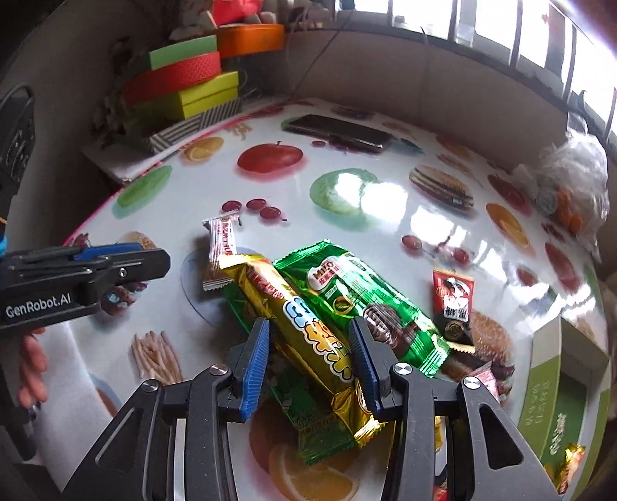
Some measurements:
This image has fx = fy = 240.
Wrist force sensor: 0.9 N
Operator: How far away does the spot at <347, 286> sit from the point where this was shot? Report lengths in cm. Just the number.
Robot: 14.9
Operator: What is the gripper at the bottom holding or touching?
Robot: It doesn't appear to be holding anything, though its jaws are over a gold-wrapped snack.
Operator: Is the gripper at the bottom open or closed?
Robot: It is open.
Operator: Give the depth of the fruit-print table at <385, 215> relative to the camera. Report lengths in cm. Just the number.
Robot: 21.8
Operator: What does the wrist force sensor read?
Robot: 0.9 N
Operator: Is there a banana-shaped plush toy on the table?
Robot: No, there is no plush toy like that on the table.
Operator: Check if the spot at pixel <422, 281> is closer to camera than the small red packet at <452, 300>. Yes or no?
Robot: no
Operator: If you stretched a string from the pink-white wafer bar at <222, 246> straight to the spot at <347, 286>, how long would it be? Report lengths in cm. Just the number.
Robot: 9.5
